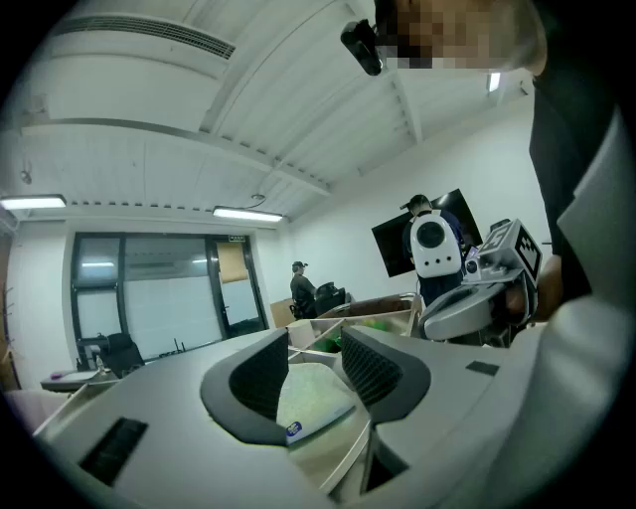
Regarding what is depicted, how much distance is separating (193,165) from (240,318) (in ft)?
8.901

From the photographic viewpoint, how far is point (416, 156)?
7.025ft

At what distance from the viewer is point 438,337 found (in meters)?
0.113

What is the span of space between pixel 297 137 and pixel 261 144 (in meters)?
0.470

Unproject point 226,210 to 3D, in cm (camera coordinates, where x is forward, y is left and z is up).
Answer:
(190.9, 129.3, 59.2)

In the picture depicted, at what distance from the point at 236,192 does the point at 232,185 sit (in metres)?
0.187

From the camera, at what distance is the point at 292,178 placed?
7.321ft

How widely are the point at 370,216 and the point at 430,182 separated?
1.228 meters

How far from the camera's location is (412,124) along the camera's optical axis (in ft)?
5.272

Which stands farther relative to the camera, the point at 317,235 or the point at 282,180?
the point at 317,235

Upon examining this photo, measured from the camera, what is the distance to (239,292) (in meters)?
2.825

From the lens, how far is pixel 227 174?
1811mm

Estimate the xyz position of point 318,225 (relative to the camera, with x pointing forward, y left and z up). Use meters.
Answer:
(3.301, -0.035, 0.592)

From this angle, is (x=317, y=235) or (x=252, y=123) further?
(x=317, y=235)

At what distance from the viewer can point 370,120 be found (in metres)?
1.624

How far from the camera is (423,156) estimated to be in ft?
6.789

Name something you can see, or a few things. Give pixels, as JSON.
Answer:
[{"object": "packet", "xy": [312, 398]}]

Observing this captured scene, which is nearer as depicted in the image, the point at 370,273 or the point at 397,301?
the point at 397,301
